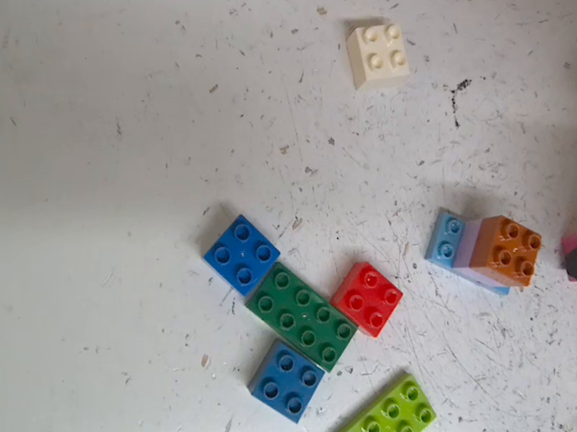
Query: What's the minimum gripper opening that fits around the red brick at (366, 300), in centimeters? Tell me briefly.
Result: The red brick at (366, 300) is approximately 3.5 cm in width.
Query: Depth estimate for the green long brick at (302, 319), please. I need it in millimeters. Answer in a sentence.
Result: Seen from the camera, the green long brick at (302, 319) lies at a depth of 282 mm.
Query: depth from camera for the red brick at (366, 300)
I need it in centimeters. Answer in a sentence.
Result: From where the picture was taken, the red brick at (366, 300) is about 28.5 cm away.
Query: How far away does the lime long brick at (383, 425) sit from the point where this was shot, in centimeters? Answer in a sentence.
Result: From the viewpoint of this photo, the lime long brick at (383, 425) is 29.3 cm away.
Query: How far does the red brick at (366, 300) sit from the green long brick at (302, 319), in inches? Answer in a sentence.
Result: The direct distance between the green long brick at (302, 319) and the red brick at (366, 300) works out to 1.6 in.
